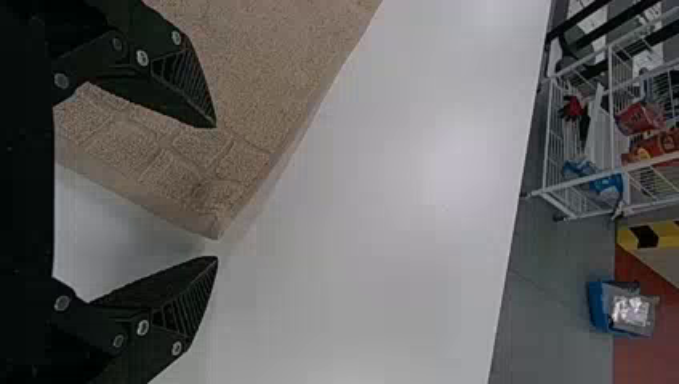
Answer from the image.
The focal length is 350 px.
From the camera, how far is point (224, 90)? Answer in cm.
approx. 23.5 cm
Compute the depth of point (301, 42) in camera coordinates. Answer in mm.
approx. 273 mm
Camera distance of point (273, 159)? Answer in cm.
approx. 23.4 cm
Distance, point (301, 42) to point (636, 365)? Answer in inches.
approx. 89.4 in
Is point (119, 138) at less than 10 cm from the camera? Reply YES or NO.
NO
